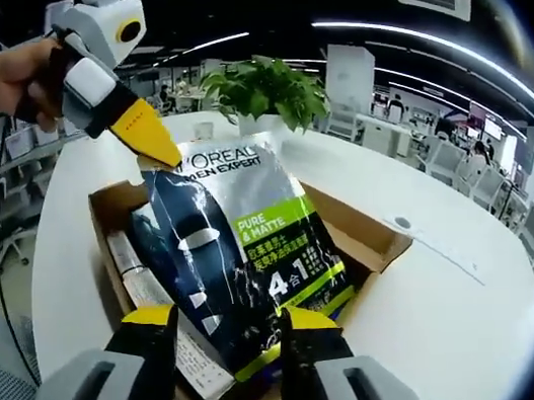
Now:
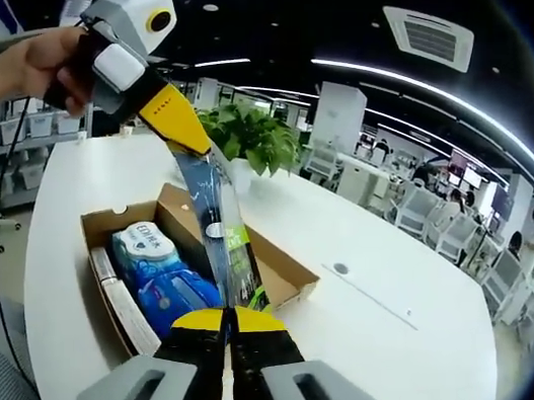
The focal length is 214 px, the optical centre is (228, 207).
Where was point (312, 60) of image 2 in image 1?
[313, 24]
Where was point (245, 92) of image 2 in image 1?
hidden
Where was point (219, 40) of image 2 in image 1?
[213, 17]
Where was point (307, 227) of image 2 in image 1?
[355, 182]
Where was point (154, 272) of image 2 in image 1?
hidden
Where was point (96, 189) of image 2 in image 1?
[111, 174]
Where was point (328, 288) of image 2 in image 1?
hidden
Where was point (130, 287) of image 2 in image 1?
[159, 273]
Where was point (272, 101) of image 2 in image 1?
hidden
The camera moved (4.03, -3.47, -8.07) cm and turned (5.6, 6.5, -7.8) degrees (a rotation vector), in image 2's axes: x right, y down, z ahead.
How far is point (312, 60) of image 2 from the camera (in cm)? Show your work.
Same point in image 1: (313, 24)
Lens distortion: too large to triangulate
Depth by eye ~ 332.9 cm
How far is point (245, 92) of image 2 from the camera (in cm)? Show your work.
Same point in image 1: hidden, so can't triangulate
Depth by eye ~ 540.1 cm
